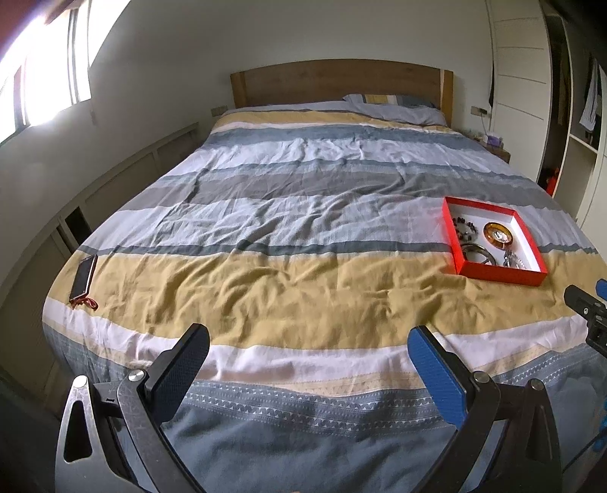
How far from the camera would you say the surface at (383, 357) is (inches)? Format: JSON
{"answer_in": 9.1}
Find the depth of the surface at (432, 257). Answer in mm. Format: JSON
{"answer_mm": 356}
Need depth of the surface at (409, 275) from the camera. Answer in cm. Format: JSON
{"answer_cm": 33.1}
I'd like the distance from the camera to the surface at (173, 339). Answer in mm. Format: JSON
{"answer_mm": 281}
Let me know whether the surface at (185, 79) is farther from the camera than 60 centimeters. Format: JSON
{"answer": true}
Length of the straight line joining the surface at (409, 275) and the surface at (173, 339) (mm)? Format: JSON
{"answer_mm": 362}
